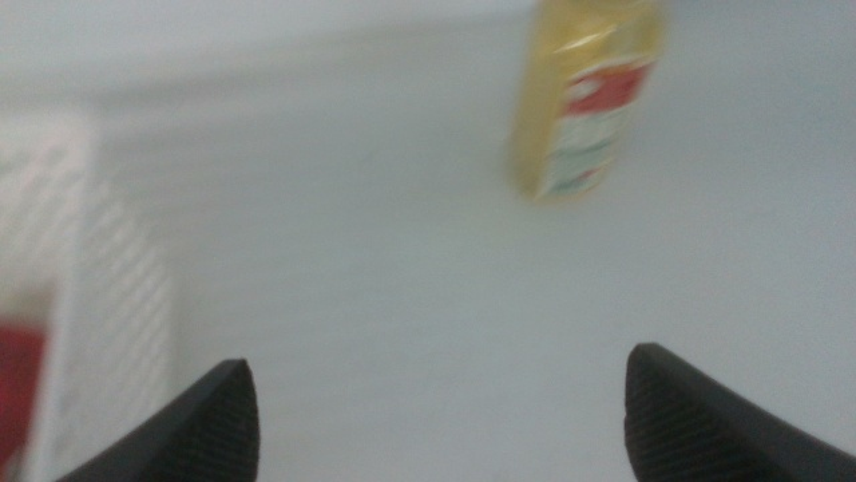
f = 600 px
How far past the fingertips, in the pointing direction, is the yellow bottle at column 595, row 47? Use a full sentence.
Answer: Moving straight along its axis, the tool tip reaches the level of the yellow bottle at column 595, row 47 after 216 millimetres.
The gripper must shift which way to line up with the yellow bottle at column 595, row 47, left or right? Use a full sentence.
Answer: From the hand's current position, the yellow bottle at column 595, row 47 is to the right.
